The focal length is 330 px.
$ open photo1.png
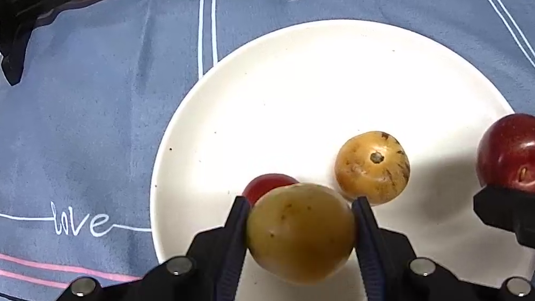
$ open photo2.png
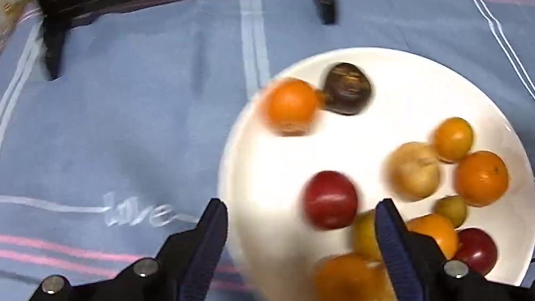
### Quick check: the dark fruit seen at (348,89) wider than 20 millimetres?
Yes

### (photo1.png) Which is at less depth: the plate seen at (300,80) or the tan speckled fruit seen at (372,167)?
The tan speckled fruit is nearer.

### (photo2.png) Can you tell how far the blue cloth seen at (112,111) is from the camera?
About 280 millimetres.

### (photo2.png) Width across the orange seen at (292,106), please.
Maybe 42 millimetres.

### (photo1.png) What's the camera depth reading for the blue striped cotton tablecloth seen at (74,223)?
About 192 millimetres from the camera.

